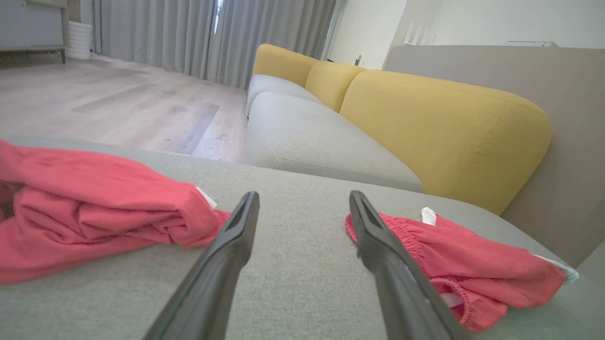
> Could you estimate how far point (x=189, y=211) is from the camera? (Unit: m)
0.181
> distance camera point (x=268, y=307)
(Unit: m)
0.183
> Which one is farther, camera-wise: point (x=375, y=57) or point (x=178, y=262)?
point (x=375, y=57)
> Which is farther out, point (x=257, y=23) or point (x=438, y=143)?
point (x=257, y=23)
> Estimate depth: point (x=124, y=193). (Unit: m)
0.181
